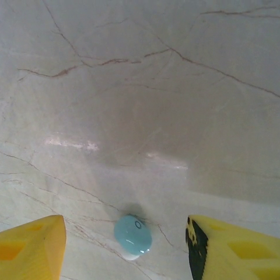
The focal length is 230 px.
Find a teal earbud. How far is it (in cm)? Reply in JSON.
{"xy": [133, 236], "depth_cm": 11.6}
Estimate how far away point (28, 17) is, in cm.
9.4
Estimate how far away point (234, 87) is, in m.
0.09
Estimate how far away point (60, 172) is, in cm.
12.4
